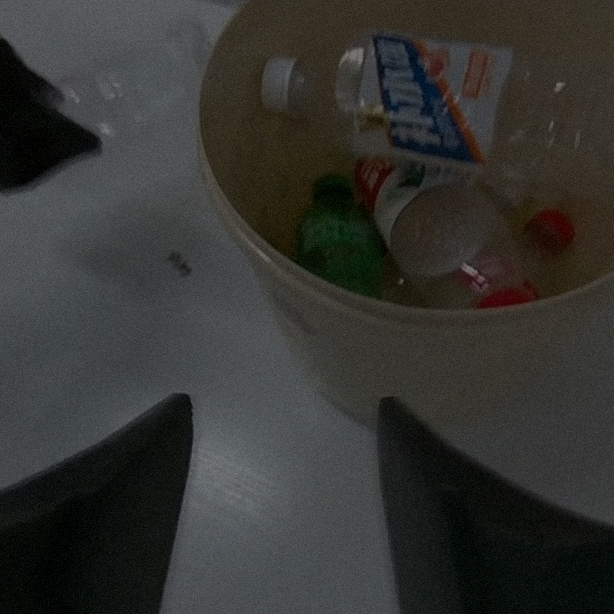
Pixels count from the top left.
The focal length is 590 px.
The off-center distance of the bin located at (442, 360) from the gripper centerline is 0.07 m right.
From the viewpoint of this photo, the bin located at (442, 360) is 0.26 m away.
